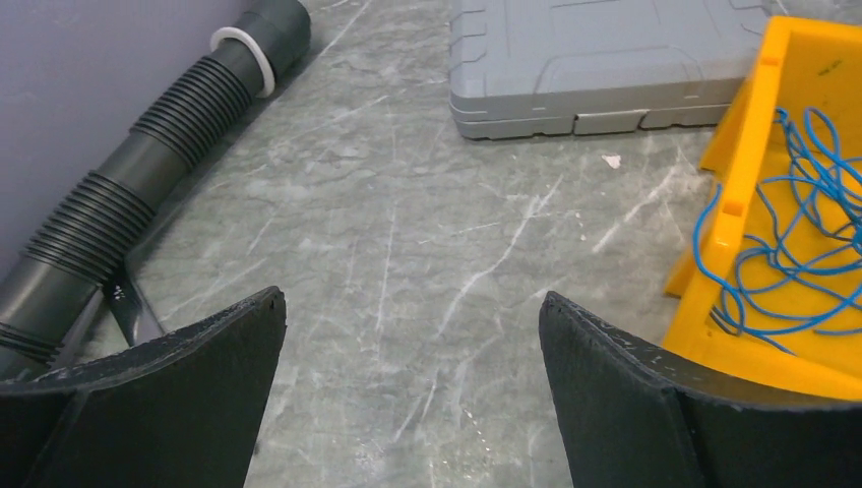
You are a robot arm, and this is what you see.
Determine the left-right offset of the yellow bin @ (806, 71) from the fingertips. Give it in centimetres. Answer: From here, 19.6 centimetres right.
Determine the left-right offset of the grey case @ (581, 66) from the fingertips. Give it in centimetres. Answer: From here, 9.5 centimetres right.
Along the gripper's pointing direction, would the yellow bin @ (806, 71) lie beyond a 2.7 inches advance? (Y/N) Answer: Y.
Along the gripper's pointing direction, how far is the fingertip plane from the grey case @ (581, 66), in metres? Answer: About 0.169 metres, forward only.
